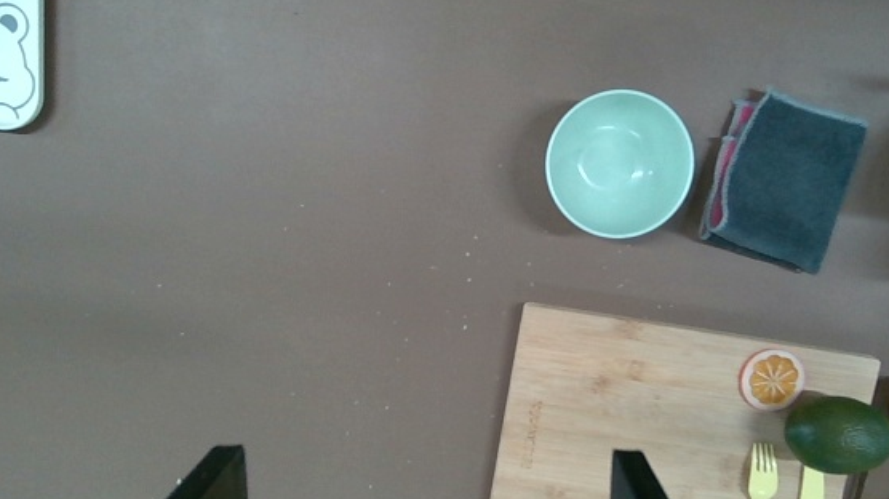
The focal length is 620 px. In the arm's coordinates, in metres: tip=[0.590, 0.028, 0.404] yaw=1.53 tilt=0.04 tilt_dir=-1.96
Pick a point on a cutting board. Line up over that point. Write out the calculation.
Cutting board: pixel (601, 384)
Going straight down, the gripper lands at: (474, 258)
Error right in the picture ≈ 0.115 m
Error up in the picture ≈ -0.115 m
Picture right, in the arm's axes = (cos(yaw), sin(yaw)) = (cos(1.53), sin(1.53)) = (0.041, 0.999)
Picture up, in the arm's axes = (-sin(yaw), cos(yaw)) = (-0.999, 0.041)
Move = error right * picture right + error up * picture up = 0.115 * (0.041, 0.999) + (-0.115) * (-0.999, 0.041) = (0.120, 0.110) m
Target = tip + move = (0.590, 0.028) + (0.120, 0.110) = (0.710, 0.138) m
Length of the move = sqrt(0.120^2 + 0.110^2) = 0.163 m
Lined up to begin with (within 0.02 m)? 0.163 >= 0.02, so no
